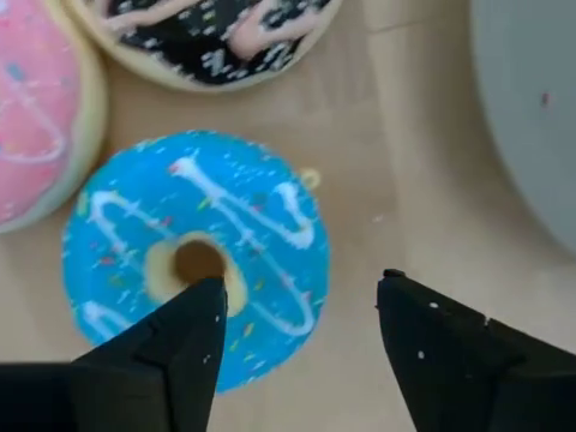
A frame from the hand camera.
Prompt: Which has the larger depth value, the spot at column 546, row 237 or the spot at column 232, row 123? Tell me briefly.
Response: The spot at column 546, row 237.

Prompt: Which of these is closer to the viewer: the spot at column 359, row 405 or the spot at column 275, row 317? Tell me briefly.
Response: Should be the spot at column 275, row 317.

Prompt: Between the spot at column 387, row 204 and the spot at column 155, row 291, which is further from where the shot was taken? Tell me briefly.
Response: It would be the spot at column 387, row 204.

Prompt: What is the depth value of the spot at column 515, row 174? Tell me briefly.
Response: Its depth is about 13.3 centimetres.

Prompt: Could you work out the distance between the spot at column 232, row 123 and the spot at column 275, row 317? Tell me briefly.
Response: Best guess: 6.8 centimetres.

